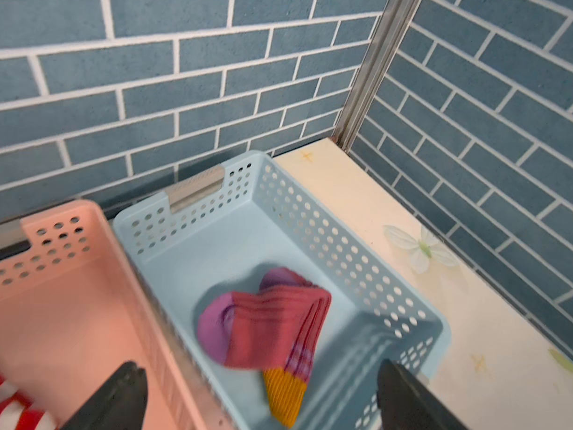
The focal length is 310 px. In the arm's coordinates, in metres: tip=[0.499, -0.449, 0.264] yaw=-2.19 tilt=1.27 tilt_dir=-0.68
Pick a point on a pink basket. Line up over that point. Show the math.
Pink basket: at (50, 314)
Spot straight below the gripper: below the image
Offset right in the image ≈ -0.167 m
Offset up in the image ≈ 0.110 m
Image right, in the arm's axes = (cos(yaw), sin(yaw)) = (cos(-2.19), sin(-2.19)) = (-0.580, -0.814)
Image up, in the arm's axes = (-sin(yaw), cos(yaw)) = (0.814, -0.580)
Move = offset right × image right + offset up × image up = -0.167 × (-0.580, -0.814) + 0.110 × (0.814, -0.580) = (0.186, 0.072) m
Target = tip + move = (0.499, -0.449) + (0.186, 0.072) = (0.685, -0.377) m
Length of the move = √(0.186² + 0.072²) = 0.199 m
Already lined up (within 0.02 m)? 0.199 ≥ 0.02, so no
